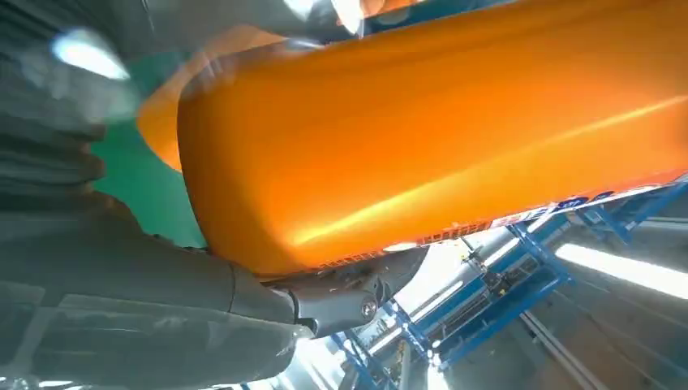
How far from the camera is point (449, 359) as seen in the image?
100.78 inches

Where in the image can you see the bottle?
(437, 137)

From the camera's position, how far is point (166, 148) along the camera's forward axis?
10.55 inches
